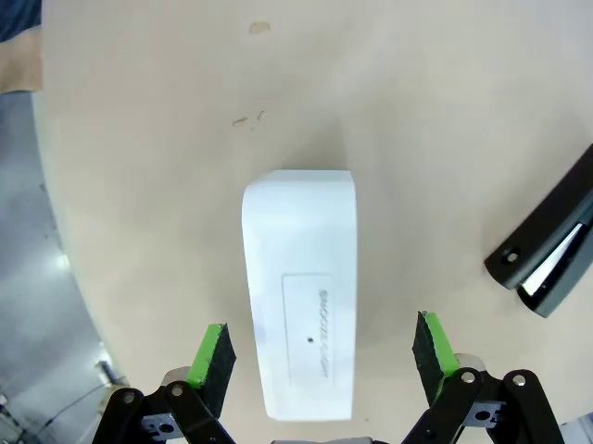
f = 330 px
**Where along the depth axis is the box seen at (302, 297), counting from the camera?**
approx. 141 millimetres

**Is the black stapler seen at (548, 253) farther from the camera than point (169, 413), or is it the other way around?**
the black stapler seen at (548, 253)

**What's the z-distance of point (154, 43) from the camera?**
approx. 179 millimetres

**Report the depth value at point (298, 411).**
approx. 167 millimetres

